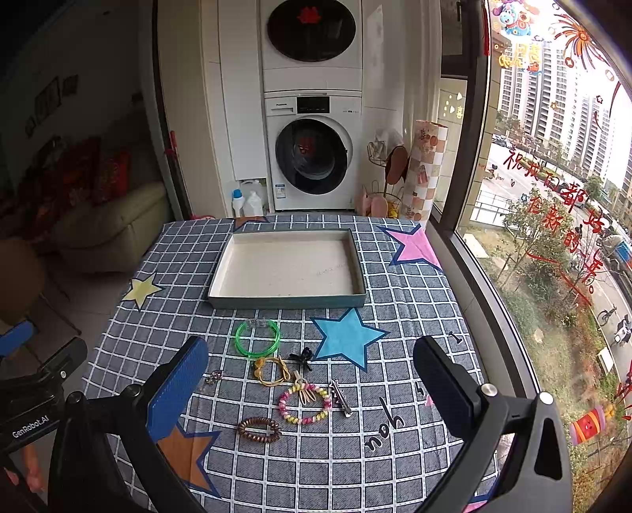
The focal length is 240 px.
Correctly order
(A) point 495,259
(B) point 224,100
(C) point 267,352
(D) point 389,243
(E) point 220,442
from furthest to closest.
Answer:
(B) point 224,100, (A) point 495,259, (D) point 389,243, (C) point 267,352, (E) point 220,442

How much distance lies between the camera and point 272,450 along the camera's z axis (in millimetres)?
261

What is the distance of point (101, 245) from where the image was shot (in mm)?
1025

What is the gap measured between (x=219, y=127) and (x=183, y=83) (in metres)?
0.38

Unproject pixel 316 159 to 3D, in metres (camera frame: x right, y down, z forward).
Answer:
(0.044, -0.670, 1.371)

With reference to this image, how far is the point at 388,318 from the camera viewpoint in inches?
16.57

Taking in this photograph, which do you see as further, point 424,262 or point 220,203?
point 220,203

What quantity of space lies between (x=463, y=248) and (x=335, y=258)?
1.01m

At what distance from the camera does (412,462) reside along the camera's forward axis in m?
0.23

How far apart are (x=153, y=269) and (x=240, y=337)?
335mm

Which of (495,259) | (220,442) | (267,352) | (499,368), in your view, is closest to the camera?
(220,442)

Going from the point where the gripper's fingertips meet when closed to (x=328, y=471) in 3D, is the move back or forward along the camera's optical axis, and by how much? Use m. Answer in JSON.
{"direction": "forward", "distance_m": 0.107}

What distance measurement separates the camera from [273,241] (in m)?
0.59

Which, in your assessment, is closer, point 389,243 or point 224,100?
point 389,243

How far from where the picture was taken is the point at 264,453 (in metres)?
0.26

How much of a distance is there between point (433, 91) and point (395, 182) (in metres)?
0.62

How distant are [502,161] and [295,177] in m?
1.25

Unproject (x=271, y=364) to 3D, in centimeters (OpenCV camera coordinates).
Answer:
(-5.9, 15.1, 36.4)

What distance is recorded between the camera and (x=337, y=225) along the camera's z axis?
25.38 inches

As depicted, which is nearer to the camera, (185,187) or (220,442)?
(220,442)

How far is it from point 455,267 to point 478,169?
55.8 cm

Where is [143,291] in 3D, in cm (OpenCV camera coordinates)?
(-39.3, 5.3, 47.9)

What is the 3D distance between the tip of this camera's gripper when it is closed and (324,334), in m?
0.29

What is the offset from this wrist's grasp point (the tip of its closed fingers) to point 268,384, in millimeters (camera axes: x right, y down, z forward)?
(-63, 136, 204)

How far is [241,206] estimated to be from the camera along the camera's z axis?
155.4 cm

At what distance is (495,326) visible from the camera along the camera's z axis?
0.81 metres

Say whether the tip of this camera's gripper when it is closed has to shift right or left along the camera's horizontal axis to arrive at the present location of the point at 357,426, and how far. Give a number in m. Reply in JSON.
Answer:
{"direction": "right", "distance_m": 0.067}
